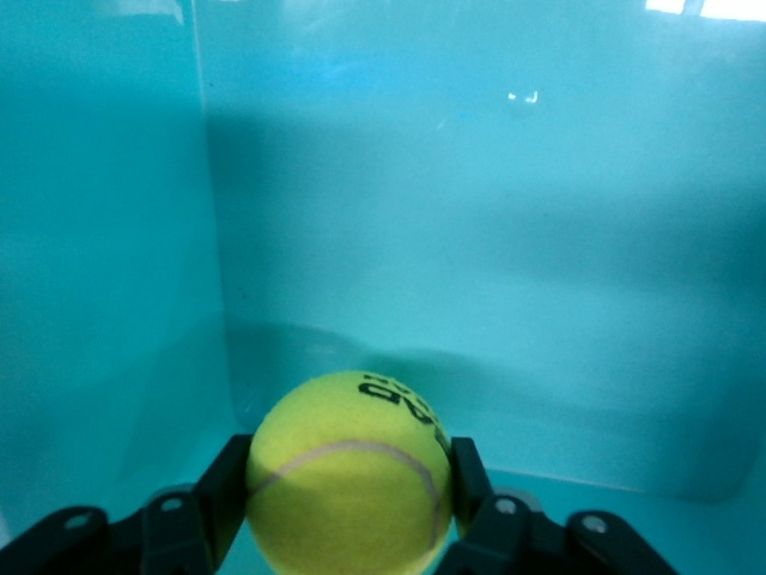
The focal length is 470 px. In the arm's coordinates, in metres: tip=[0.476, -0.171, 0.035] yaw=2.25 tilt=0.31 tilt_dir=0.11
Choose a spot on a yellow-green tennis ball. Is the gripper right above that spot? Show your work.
Yellow-green tennis ball: at (350, 478)
Spot straight below the gripper: (375, 395)
Gap right in the image ≈ 0.008 m, after correcting for the viewing angle (in raw pixels, the point is left of the landing spot)
Gap up in the image ≈ 0.026 m, after correcting for the viewing angle (in raw pixels, the point is below the landing spot)
Image right, in the arm's axes = (cos(yaw), sin(yaw)) = (cos(2.25), sin(2.25)) = (-0.628, 0.778)
Image up, in the arm's axes = (-sin(yaw), cos(yaw)) = (-0.778, -0.628)
Move = gap right * image right + gap up * image up = 0.008 * (-0.628, 0.778) + 0.026 * (-0.778, -0.628) = (-0.025, -0.010) m
Target = tip + move = (0.476, -0.171) + (-0.025, -0.010) = (0.451, -0.181) m
Length of the move = sqrt((-0.025)^2 + (-0.010)^2) = 0.027 m
Lined up (within 0.02 m)? 0.027 >= 0.02, so no
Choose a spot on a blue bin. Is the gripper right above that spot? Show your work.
Blue bin: at (493, 204)
Spot straight below the gripper: (375, 395)
Gap right in the image ≈ 0.044 m
Gap up in the image ≈ 0.084 m
Image right, in the arm's axes = (cos(yaw), sin(yaw)) = (cos(2.25), sin(2.25)) = (-0.628, 0.778)
Image up, in the arm's axes = (-sin(yaw), cos(yaw)) = (-0.778, -0.628)
Move = gap right * image right + gap up * image up = 0.044 * (-0.628, 0.778) + 0.084 * (-0.778, -0.628) = (-0.093, -0.019) m
Target = tip + move = (0.476, -0.171) + (-0.093, -0.019) = (0.383, -0.190) m
Length of the move = sqrt((-0.093)^2 + (-0.019)^2) = 0.095 m
Lined up (within 0.02 m)? 0.095 >= 0.02, so no
